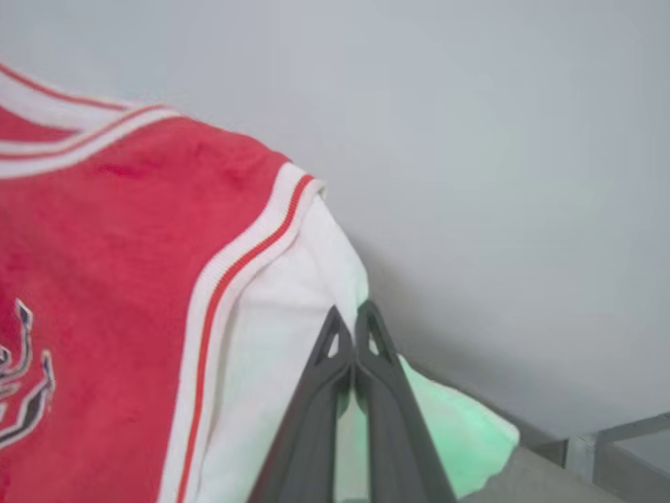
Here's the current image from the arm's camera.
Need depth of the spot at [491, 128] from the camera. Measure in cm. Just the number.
20.1
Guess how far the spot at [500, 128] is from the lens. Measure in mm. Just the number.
199
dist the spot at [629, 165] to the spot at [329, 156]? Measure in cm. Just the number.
19.2
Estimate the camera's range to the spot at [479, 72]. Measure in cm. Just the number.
18.1
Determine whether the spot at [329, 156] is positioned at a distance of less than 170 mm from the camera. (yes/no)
No
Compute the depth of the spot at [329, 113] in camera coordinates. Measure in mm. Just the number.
242
